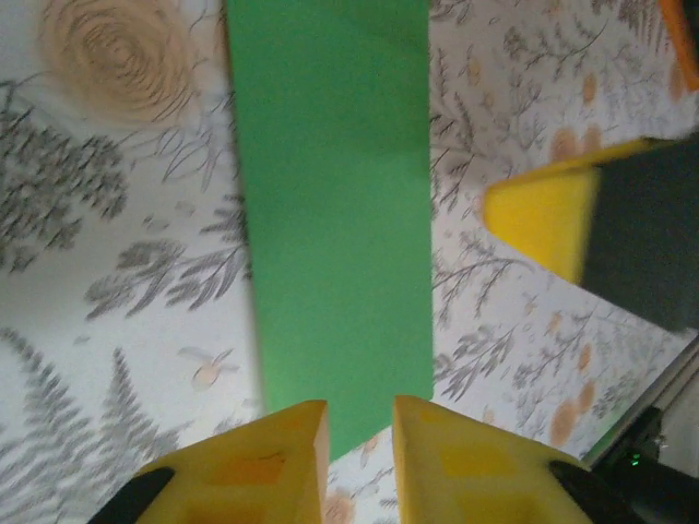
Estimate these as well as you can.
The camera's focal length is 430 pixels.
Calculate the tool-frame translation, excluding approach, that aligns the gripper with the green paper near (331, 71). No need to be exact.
left: 0.01 m; up: 0.07 m
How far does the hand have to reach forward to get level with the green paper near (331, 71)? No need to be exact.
0.11 m
